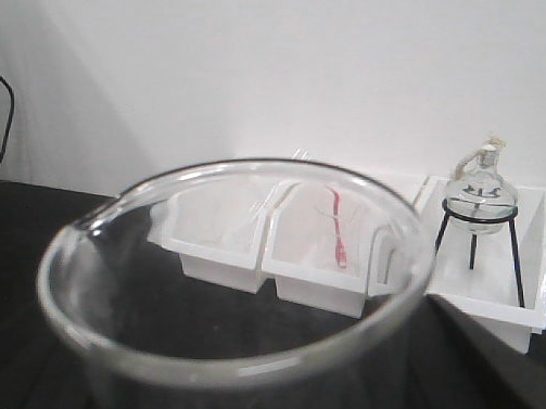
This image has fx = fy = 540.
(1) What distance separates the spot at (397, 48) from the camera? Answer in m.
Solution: 0.728 meters.
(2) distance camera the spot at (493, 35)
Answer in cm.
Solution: 67.5 centimeters.
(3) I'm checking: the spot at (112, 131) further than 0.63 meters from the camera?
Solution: Yes.
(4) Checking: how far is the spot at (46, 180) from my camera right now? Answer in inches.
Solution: 44.7 inches.
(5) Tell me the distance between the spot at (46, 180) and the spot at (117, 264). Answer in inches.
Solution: 44.0 inches.
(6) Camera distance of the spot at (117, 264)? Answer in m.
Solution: 0.115 meters.
